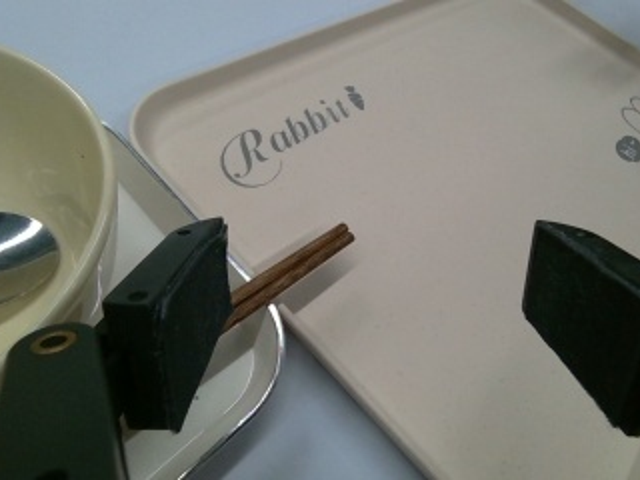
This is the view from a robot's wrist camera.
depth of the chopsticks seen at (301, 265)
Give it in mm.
~163 mm.

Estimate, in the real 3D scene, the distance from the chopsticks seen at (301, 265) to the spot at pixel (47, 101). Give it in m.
~0.095 m.

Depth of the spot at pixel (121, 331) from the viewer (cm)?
~6.9 cm.

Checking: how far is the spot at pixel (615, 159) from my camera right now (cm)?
~27.4 cm.

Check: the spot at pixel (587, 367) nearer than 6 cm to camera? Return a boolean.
False

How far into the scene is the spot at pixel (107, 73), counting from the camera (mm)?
~226 mm.

